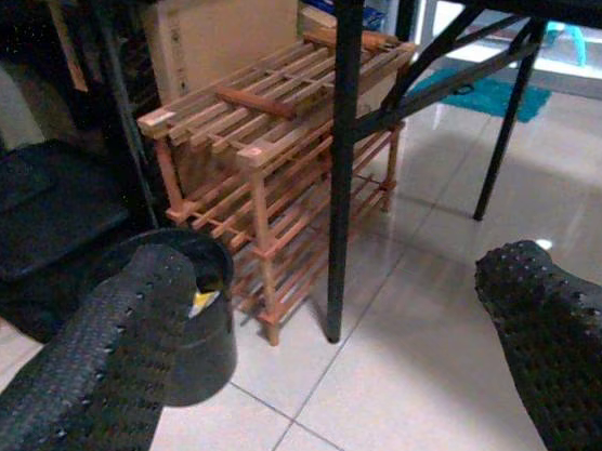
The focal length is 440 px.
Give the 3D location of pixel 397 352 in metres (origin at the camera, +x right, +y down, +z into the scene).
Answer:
(0.205, 0.272, 0.932)

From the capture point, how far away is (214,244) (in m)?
0.808

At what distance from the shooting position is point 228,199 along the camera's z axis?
0.858 meters

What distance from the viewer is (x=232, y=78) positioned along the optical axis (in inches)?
32.54

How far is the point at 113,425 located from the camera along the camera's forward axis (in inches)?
2.56

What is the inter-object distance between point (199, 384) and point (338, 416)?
0.267m

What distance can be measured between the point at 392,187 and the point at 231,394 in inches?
29.97

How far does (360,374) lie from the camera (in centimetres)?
89.1

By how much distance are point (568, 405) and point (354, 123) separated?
608 millimetres

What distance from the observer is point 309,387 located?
865 mm

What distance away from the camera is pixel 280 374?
0.873 metres

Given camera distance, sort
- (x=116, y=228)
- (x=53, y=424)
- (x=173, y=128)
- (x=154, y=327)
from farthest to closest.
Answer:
(x=116, y=228) > (x=173, y=128) > (x=154, y=327) > (x=53, y=424)

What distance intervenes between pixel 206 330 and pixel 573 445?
72.6cm

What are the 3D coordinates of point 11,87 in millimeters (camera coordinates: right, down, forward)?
(-759, -362, 1164)

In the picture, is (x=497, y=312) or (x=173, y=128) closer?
(x=497, y=312)

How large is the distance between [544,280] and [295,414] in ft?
2.705

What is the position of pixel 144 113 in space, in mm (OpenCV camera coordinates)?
(-287, -205, 809)

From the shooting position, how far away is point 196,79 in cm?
86.7

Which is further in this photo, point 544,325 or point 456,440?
point 456,440

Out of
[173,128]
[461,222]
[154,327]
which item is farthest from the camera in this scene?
[461,222]

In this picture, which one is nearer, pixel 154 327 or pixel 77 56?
pixel 154 327

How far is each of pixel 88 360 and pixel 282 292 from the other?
3.012 ft

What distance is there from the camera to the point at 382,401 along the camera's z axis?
850 mm
